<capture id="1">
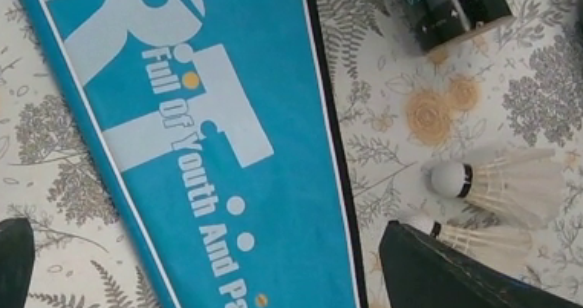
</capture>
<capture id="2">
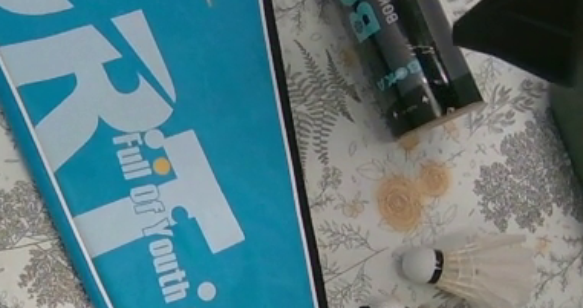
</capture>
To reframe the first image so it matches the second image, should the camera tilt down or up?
up
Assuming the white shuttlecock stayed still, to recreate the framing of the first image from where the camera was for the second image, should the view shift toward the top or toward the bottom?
toward the bottom
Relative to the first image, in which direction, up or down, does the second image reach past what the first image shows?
up
